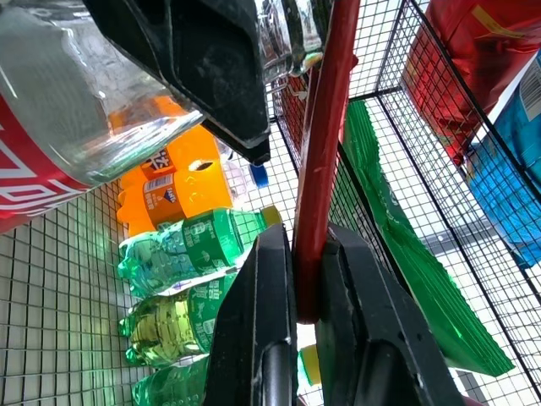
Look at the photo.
Prompt: From this vantage point, how far off is the spot at (255, 276)? A rough figure will do.
Response: Estimated at 0.07 m.

Prompt: Camera distance of the spot at (73, 52)? A rough figure will do.
Response: Somewhere near 0.08 m.

Prompt: From where this photo was taken, how far away is the spot at (179, 49)? A rough figure will do.
Response: About 0.06 m from the camera.

Prompt: When you look at this picture and think about how far things are from the camera, which would you say is nearer, the spot at (403, 42) or the spot at (57, 255)?
Response: The nearer one is the spot at (57, 255).

